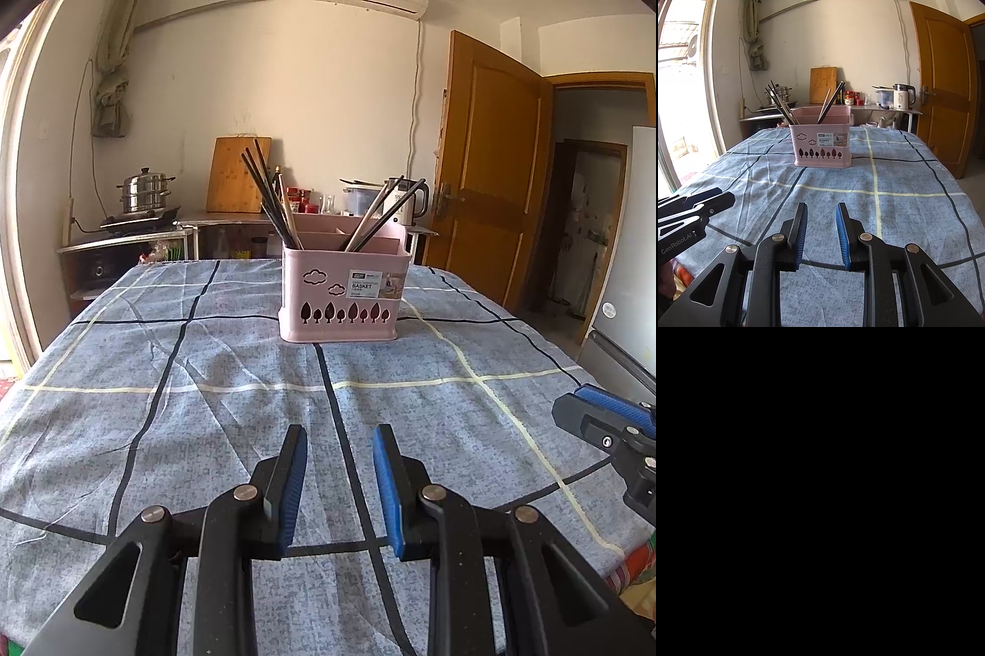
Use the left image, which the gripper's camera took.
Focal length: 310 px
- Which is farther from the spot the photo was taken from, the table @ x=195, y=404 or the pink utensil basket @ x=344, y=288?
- The pink utensil basket.
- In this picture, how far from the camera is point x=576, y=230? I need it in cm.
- About 260.9 cm.
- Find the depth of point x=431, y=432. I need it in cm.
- About 24.1 cm.
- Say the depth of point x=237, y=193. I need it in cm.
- About 151.7 cm.
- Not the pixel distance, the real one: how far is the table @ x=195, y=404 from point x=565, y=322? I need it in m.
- About 3.730 m.
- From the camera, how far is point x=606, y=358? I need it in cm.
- About 69.8 cm.
